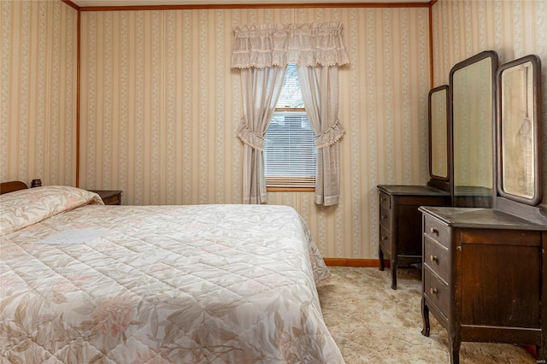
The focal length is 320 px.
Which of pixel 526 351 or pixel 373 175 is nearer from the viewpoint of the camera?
pixel 526 351

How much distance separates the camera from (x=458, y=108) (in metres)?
2.68

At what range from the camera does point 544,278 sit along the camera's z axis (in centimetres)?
167

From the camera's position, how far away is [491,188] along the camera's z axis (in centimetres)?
223

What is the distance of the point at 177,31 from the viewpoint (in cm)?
352

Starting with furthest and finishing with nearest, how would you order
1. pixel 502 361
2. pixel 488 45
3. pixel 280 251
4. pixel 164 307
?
pixel 488 45 > pixel 502 361 > pixel 280 251 > pixel 164 307

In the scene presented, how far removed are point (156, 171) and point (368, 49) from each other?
2.68 meters

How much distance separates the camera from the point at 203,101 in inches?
139

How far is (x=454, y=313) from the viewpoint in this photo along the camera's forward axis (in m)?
1.75

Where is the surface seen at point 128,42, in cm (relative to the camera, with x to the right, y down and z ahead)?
(-161, -155, 355)

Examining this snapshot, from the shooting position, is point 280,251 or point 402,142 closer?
point 280,251

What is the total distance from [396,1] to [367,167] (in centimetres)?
177

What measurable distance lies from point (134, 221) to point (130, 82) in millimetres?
2061

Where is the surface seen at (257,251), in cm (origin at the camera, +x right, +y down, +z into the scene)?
(-8, 33, 152)

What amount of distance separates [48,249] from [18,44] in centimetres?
226

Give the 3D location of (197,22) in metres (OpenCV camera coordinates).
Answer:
(-0.84, -1.75, 3.51)

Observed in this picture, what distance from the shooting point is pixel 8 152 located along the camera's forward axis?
2717mm

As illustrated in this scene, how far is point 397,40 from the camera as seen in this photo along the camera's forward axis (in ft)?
11.2

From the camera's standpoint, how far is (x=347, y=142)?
137 inches

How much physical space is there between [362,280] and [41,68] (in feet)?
12.1

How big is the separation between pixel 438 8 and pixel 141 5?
314 centimetres

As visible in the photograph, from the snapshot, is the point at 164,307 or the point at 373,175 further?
the point at 373,175

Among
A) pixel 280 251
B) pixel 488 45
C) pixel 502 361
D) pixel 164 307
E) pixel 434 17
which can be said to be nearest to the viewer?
pixel 164 307
